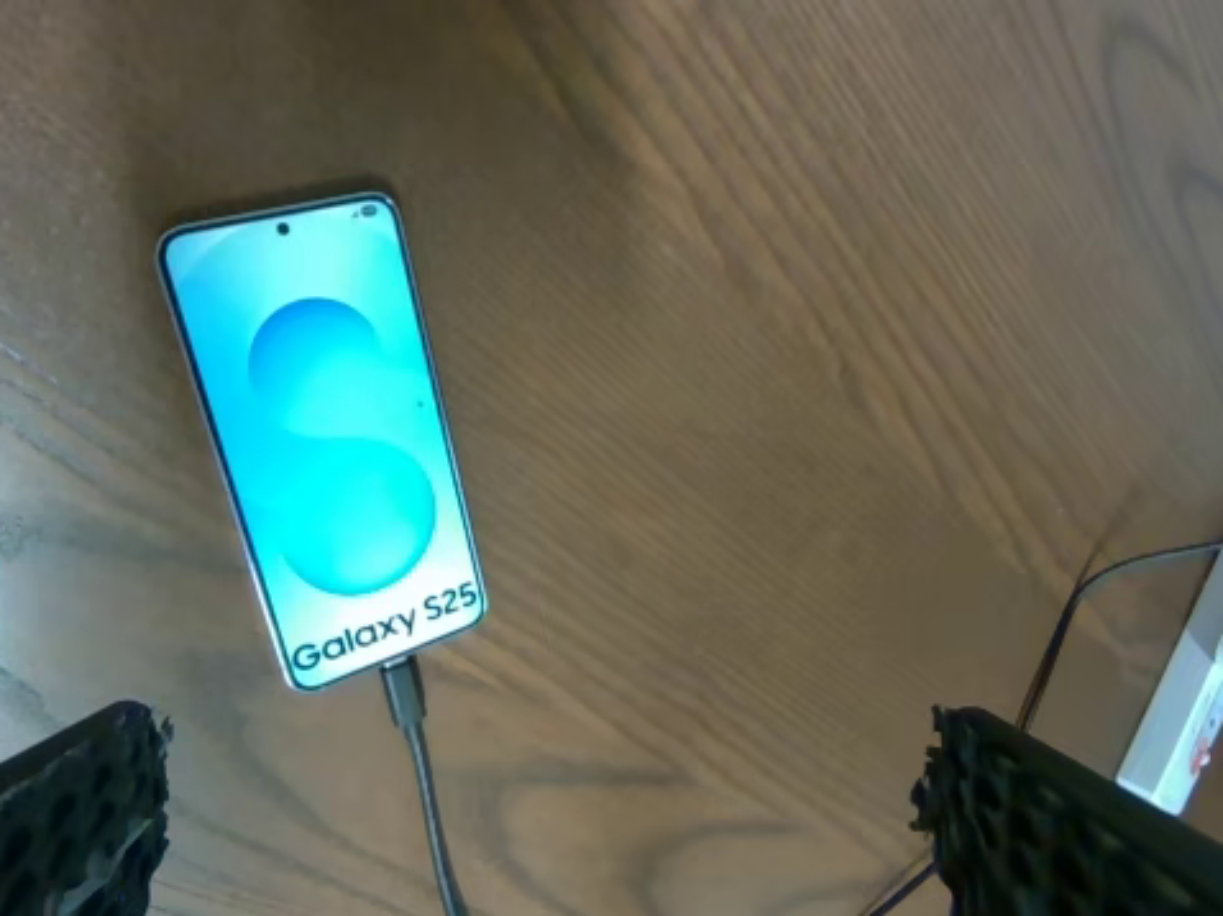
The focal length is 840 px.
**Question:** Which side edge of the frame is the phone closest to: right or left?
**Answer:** Left

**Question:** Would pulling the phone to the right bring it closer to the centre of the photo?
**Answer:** Yes

